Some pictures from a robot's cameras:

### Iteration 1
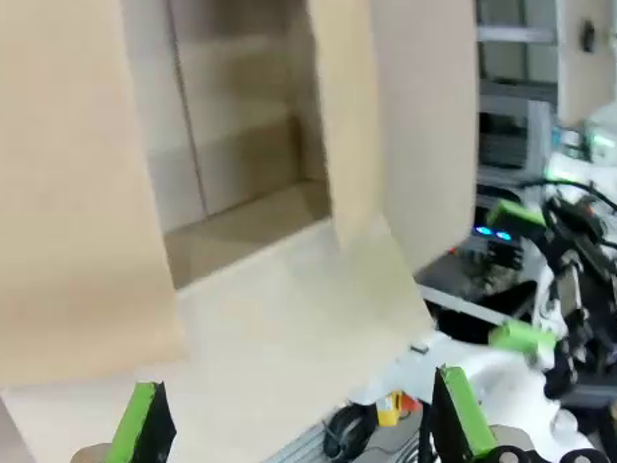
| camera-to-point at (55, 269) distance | 9 inches |
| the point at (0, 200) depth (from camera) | 8 inches |
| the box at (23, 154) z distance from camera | 8 inches |

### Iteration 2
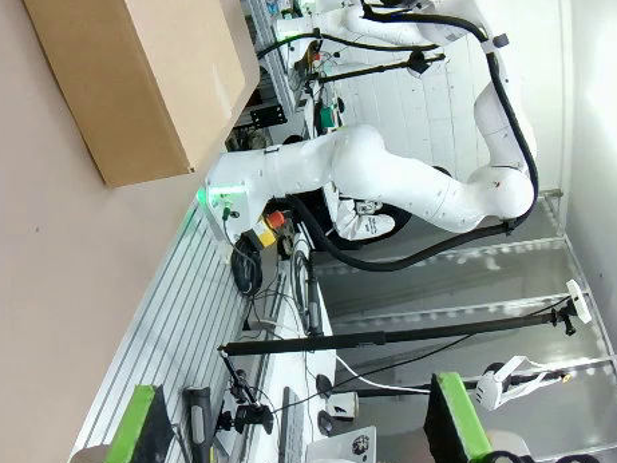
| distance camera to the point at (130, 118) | 19 inches |
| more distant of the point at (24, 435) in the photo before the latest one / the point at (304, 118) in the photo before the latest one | The point at (304, 118) in the photo before the latest one |

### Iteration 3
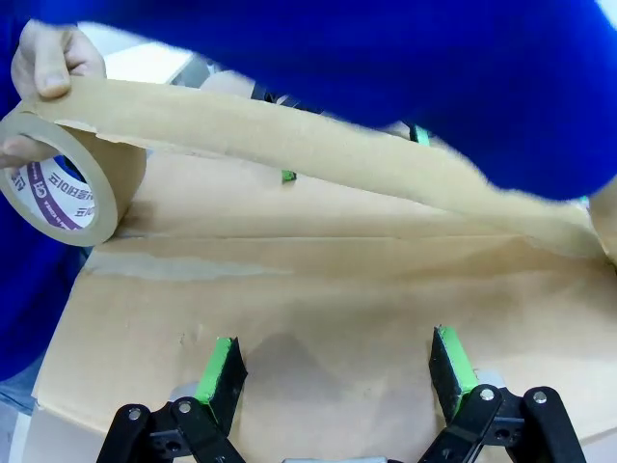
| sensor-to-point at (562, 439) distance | 3 inches |
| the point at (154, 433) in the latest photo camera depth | 3 inches |
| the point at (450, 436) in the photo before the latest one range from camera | 5 inches |

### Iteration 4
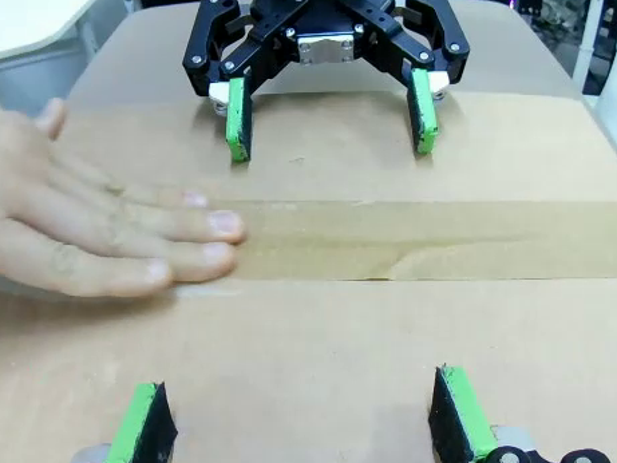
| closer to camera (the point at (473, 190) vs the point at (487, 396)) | The point at (487, 396) |
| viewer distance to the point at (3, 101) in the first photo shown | 7 inches |
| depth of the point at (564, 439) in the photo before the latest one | 3 inches |
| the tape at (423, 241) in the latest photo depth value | 8 inches |
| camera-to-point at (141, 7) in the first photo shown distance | 12 inches |
